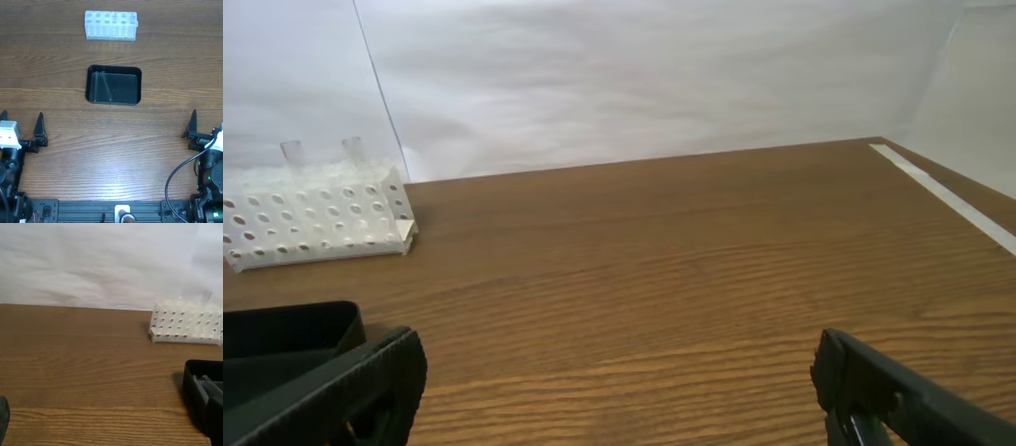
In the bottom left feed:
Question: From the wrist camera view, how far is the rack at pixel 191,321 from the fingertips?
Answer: Estimated at 0.427 metres.

